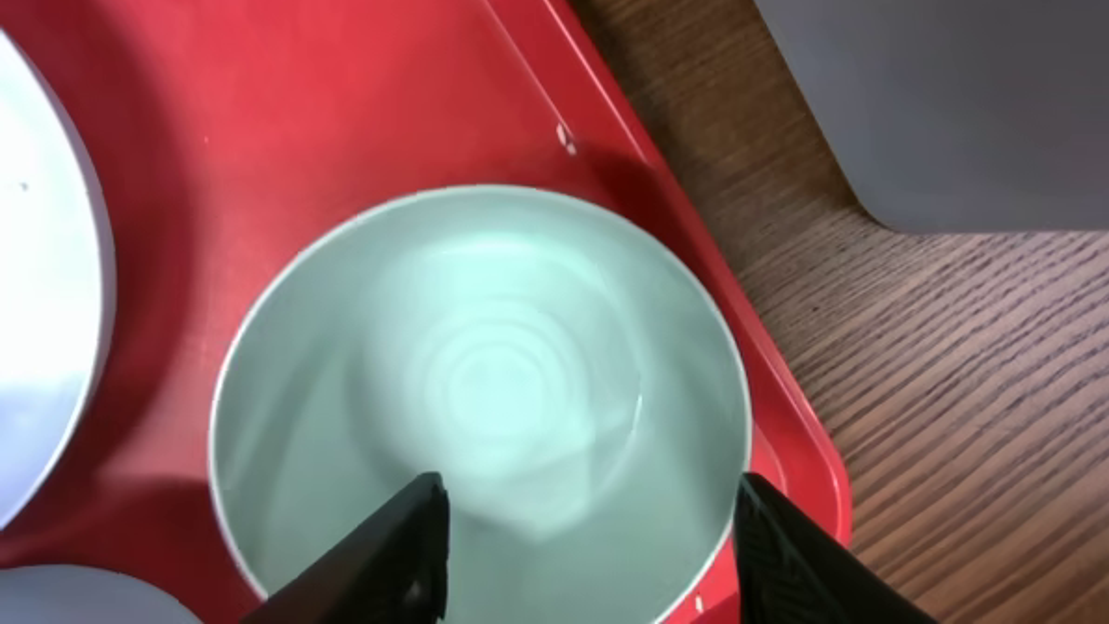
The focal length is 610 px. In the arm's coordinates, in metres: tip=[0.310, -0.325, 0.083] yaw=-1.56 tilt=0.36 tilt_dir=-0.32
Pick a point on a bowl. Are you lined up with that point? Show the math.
Bowl: at (486, 343)
Going straight down, the gripper lands at: (560, 380)
Offset right in the picture ≈ -0.020 m
Offset up in the picture ≈ 0.010 m
Picture right, in the arm's axes = (cos(yaw), sin(yaw)) = (cos(-1.56), sin(-1.56)) = (0.011, -1.000)
Picture up, in the arm's axes = (-sin(yaw), cos(yaw)) = (1.000, 0.011)
Move = offset right × picture right + offset up × picture up = -0.020 × (0.011, -1.000) + 0.010 × (1.000, 0.011) = (0.010, 0.020) m
Target = tip + move = (0.310, -0.325) + (0.010, 0.020) = (0.320, -0.305) m
Length of the move = √(0.010² + 0.020²) = 0.022 m
Lined up (within 0.02 m)? 0.022 ≥ 0.02, so no
